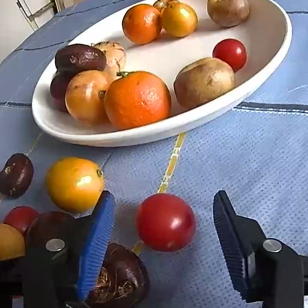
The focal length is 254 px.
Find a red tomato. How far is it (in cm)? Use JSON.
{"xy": [166, 222], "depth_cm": 11.5}
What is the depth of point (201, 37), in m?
0.26
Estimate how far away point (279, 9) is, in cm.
19.5
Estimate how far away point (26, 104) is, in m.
0.32
